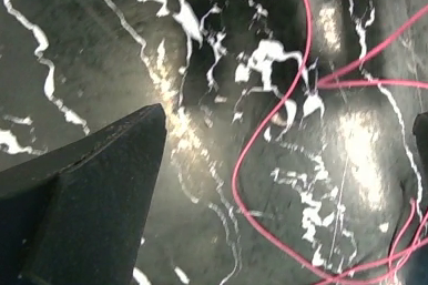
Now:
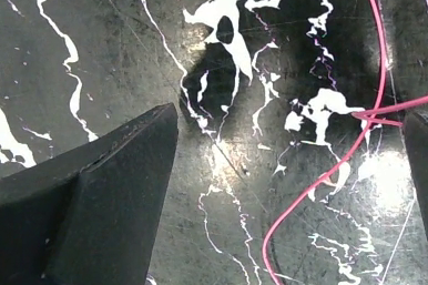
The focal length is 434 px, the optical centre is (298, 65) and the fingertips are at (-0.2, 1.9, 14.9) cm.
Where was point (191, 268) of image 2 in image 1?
[173, 221]
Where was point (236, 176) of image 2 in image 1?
[200, 130]
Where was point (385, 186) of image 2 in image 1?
[327, 117]
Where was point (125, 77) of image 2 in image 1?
[92, 56]
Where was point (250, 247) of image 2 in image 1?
[221, 192]
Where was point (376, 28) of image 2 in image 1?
out of view
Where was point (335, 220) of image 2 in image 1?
[290, 154]
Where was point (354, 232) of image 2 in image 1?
[308, 163]
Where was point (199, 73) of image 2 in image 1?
[155, 43]
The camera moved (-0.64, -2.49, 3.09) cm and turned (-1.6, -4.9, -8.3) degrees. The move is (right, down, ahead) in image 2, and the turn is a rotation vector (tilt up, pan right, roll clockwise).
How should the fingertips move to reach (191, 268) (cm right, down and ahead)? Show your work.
In image 1: (173, 221)
Lens distortion: small
Corrected for the turn = (173, 221) rotated by (1.6, 4.9, 8.3) degrees = (194, 188)
Parallax in y = 188 - 268 = -80 px
Pixels from centre = 188 - 65 = 123 px
Depth = (focal length * move down - pixels from centre * move ahead) / parallax = (434 * (-2.49) - 123 * 3.09) / (-80) = (-1080.66 - 380.07) / (-80) = -1460.73 / (-80) = 18.3 cm
Right of the camera = (x - centre x) * depth / focal length = (191 - 298) * 18.3 / 434 = -4.5 cm
Down from the camera = (y - centre y) * depth / focal length = (268 - 65) * 18.3 / 434 = 8.6 cm
Offset = (right, down, depth) - fingertips = (-4.5, 8.6, 18.3) - (-0.2, 1.9, 14.9) = (-4.3, 6.7, 3.4) cm
If I closed now, would that point be between the fingertips? no
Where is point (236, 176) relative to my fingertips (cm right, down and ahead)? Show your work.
In image 1: (200, 130)
Lens distortion: small
Corrected for the turn = (200, 130) rotated by (1.6, 4.9, 8.3) degrees = (231, 105)
Parallax in y = 105 - 176 = -71 px
Pixels from centre = 105 - 65 = 40 px
Depth = (focal length * move down - pixels from centre * move ahead) / parallax = (434 * (-2.49) - 40 * 3.09) / (-71) = (-1080.66 - 123.6) / (-71) = -1204.26 / (-71) = 17.0 cm
Right of the camera = (x - centre x) * depth / focal length = (236 - 298) * 17.0 / 434 = -2.4 cm
Down from the camera = (y - centre y) * depth / focal length = (176 - 65) * 17.0 / 434 = 4.3 cm
Offset = (right, down, depth) - fingertips = (-2.4, 4.3, 17.0) - (-0.2, 1.9, 14.9) = (-2.2, 2.4, 2.1) cm
If I closed now, would that point be between the fingertips? no
